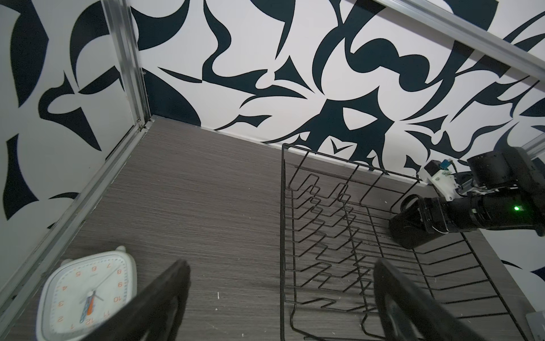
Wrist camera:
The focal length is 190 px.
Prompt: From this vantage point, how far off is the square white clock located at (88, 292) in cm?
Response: The depth of the square white clock located at (88, 292) is 25.3 cm.

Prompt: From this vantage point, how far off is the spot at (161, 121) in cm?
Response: The depth of the spot at (161, 121) is 51.9 cm.

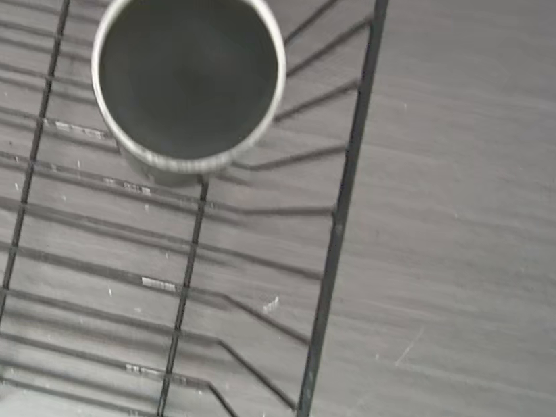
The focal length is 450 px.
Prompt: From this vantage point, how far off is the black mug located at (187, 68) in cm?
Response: The depth of the black mug located at (187, 68) is 18.4 cm.

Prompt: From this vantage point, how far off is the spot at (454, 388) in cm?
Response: The depth of the spot at (454, 388) is 33.5 cm.

